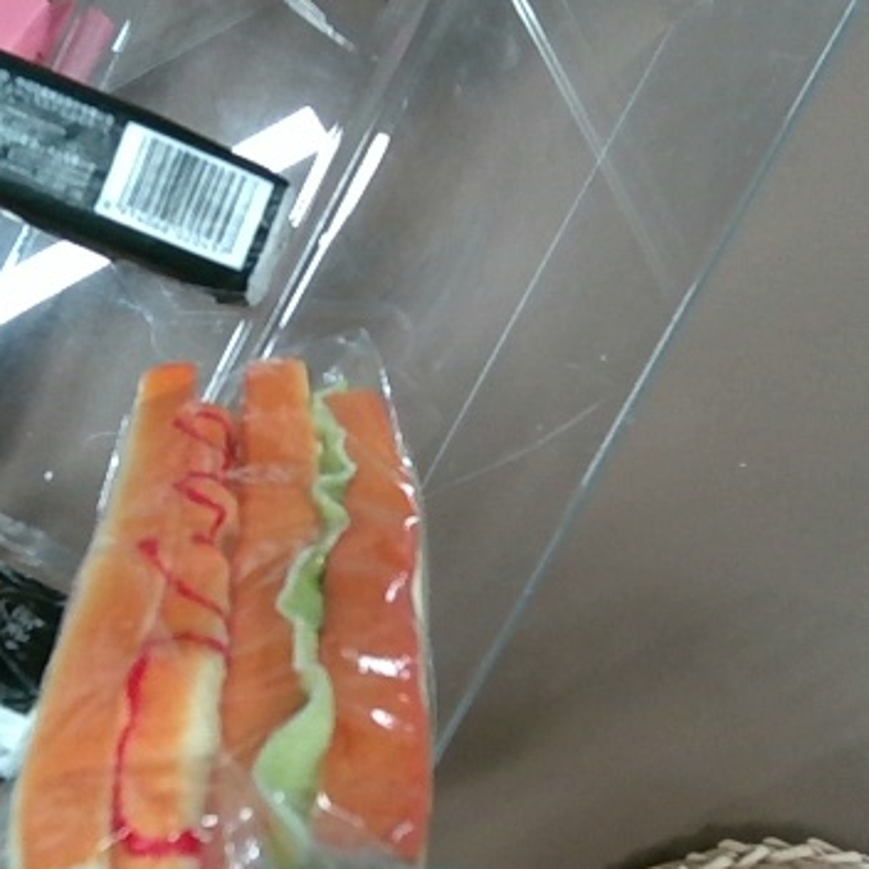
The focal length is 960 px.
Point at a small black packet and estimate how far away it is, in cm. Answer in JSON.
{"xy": [90, 169], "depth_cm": 19.6}
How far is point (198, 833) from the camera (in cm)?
10.0
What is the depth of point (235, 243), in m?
0.200
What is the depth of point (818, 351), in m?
0.346
